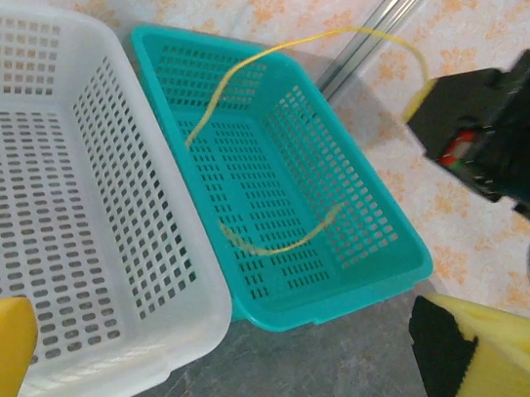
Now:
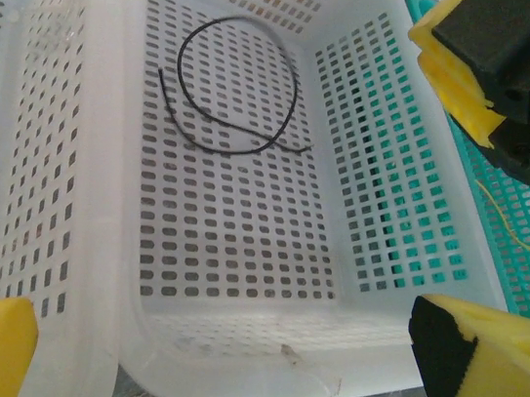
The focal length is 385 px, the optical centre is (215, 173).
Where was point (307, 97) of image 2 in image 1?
[72, 150]
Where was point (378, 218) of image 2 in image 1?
[137, 245]
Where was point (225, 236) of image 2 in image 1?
out of view
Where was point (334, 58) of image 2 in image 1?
[84, 107]
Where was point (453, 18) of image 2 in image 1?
moved
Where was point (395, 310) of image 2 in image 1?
[163, 328]
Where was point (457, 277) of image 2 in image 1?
[191, 280]
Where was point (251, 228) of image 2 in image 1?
hidden
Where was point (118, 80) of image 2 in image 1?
out of view
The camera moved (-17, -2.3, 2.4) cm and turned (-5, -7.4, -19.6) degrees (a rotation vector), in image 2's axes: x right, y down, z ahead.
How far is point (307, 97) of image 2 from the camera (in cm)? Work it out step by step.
In image 1: (72, 150)
Lens distortion: small
With the camera's turn undone = (72, 150) rotated by (5, 7.4, 19.6) degrees = (145, 81)
Parallax in x = 145 − 307 = -162 px
Pixels from centre = 145 − 215 = -70 px
Depth = (focal length × move right − pixels from centre × move ahead) / parallax = (385 × (-17) − (-70) × 2.4) / (-162) = (-6545 − (-168)) / (-162) = -6377 / (-162) = 39.4 cm
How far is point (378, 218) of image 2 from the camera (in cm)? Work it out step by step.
In image 1: (137, 245)
Lens distortion: small
With the camera's turn undone = (137, 245) rotated by (5, 7.4, 19.6) degrees = (174, 189)
Parallax in x = 174 − 378 = -204 px
Pixels from centre = 174 − 215 = -41 px
Depth = (focal length × move right − pixels from centre × move ahead) / parallax = (385 × (-17) − (-41) × 2.4) / (-204) = (-6545 − (-98.4)) / (-204) = -6446.6 / (-204) = 31.6 cm
